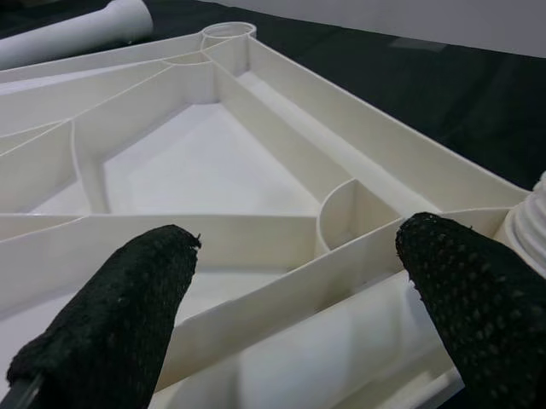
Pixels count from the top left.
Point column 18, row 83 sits 10.4 in from the camera.
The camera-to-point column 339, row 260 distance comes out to 5.1 in.
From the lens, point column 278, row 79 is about 11.3 in away.
